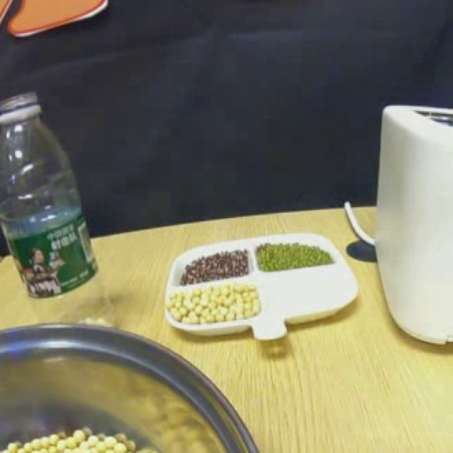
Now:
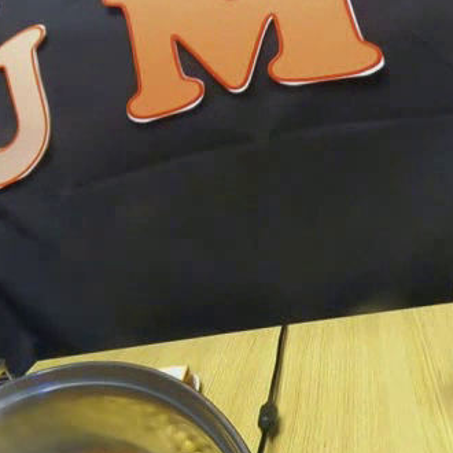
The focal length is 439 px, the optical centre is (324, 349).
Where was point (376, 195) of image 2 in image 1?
[88, 126]
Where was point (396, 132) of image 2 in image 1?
[111, 63]
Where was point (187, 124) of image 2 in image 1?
out of view
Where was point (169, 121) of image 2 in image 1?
out of view
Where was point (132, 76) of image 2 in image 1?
out of view
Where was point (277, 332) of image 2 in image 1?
out of view
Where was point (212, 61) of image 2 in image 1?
out of view
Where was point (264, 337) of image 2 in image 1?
out of view
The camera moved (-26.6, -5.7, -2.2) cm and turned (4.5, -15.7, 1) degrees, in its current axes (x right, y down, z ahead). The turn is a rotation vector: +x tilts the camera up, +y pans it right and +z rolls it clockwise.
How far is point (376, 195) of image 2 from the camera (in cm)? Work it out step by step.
Same point in image 1: (88, 126)
Lens distortion: too large to triangulate
Estimated depth ≈ 59.3 cm
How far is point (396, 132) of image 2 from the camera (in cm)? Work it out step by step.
Same point in image 1: (111, 63)
Lens distortion: too large to triangulate
Estimated depth ≈ 53.6 cm
